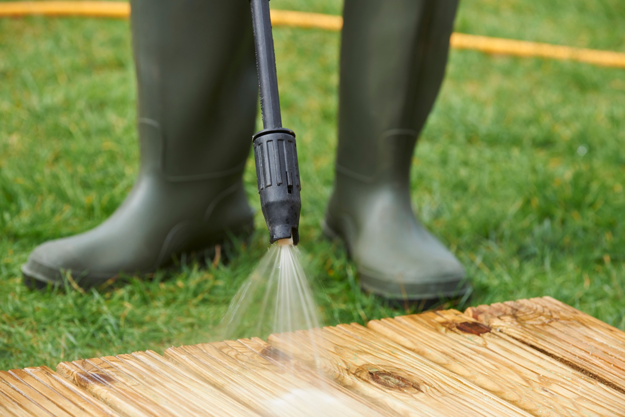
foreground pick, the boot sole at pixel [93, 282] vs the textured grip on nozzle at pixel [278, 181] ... The textured grip on nozzle.
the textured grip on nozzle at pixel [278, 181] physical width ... 3.5 centimetres.
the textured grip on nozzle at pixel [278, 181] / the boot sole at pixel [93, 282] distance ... 44.6 centimetres.
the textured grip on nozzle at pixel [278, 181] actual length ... 9.4 centimetres.
